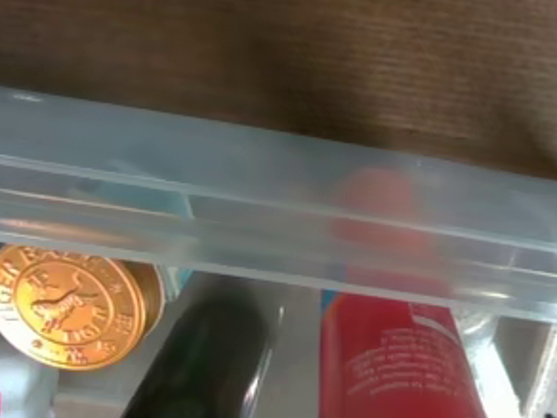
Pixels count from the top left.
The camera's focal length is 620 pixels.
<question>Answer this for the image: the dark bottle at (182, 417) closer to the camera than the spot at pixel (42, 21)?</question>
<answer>Yep</answer>
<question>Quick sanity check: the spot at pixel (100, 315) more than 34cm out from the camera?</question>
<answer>Nope</answer>
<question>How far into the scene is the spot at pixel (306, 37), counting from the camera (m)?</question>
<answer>~0.183m</answer>
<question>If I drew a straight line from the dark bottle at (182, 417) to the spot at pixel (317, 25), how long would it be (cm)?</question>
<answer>~11.3cm</answer>
